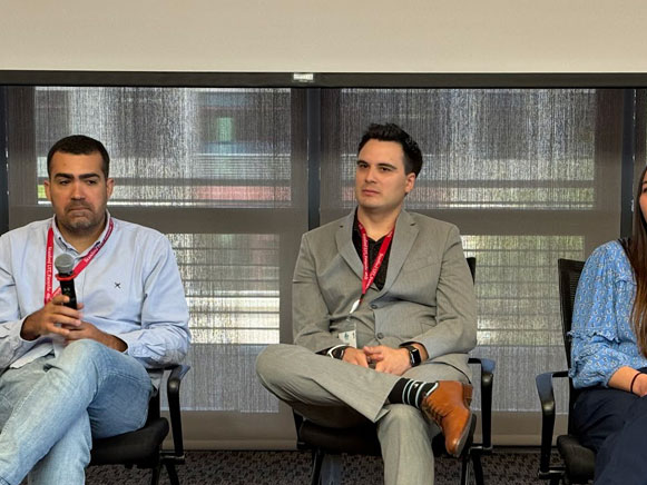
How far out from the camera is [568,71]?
4.15 m

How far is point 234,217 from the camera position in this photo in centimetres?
472

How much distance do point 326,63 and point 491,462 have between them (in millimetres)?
1803

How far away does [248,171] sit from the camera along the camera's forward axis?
4716 mm

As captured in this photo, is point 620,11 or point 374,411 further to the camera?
point 620,11

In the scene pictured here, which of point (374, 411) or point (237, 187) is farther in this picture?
point (237, 187)

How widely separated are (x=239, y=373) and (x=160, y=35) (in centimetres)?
150

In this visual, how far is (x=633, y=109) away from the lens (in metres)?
4.60

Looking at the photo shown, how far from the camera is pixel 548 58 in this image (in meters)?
4.14

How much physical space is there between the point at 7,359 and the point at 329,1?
71.5 inches

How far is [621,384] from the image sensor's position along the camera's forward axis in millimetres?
3040

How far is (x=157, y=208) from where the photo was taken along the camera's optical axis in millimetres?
4742

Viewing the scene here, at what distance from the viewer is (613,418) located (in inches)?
115

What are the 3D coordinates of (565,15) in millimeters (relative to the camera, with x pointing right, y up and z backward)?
(914, 861, -4131)

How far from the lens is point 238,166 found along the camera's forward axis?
472 cm

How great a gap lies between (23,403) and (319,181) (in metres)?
2.14

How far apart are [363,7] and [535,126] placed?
3.15 feet

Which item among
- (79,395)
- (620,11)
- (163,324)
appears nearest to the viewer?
(79,395)

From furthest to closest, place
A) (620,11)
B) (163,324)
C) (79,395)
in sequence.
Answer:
(620,11) > (163,324) > (79,395)

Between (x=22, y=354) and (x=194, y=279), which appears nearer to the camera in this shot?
(x=22, y=354)

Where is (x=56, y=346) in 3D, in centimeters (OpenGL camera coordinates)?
(-80, -31, -331)

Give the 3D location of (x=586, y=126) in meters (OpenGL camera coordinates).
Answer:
(1.12, 0.50, -4.62)

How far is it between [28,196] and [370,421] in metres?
2.28
